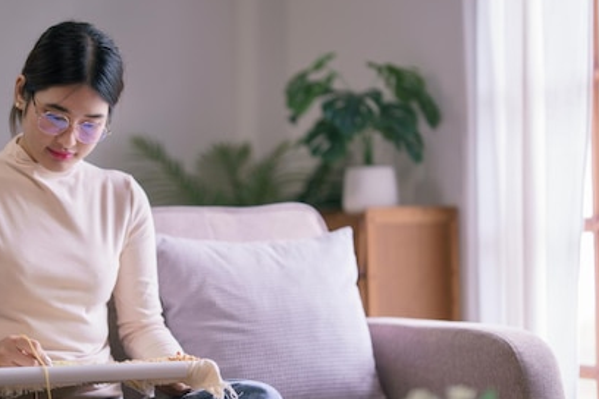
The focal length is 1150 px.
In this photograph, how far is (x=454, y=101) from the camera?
141 inches

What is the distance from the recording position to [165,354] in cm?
202

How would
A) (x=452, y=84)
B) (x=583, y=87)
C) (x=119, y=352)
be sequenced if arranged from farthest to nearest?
(x=452, y=84)
(x=583, y=87)
(x=119, y=352)

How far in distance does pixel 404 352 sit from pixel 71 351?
30.0 inches

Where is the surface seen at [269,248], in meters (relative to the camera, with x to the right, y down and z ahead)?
(-0.06, 0.11, 2.47)

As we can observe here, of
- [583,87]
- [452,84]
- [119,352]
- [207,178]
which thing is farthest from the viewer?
[207,178]

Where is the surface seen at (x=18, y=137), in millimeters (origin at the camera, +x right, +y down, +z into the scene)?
(-513, -114, 2076)

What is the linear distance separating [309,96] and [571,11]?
887mm

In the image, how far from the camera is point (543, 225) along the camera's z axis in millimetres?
3113

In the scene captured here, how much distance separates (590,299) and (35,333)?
176cm

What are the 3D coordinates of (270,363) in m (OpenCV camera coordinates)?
(-0.06, 0.33, 2.28)

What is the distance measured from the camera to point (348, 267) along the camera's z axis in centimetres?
253

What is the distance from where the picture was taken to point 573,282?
9.84 feet

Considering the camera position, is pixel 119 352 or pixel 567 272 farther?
pixel 567 272

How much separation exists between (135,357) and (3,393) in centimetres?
40

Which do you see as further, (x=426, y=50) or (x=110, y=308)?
(x=426, y=50)

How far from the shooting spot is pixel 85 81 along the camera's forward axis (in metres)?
1.94

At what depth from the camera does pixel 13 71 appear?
12.5 ft

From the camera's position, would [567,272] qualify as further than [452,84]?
No

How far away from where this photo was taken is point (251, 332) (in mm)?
2293

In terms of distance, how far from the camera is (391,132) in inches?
140

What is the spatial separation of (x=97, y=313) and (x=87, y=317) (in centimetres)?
4

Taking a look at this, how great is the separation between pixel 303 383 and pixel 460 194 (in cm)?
141
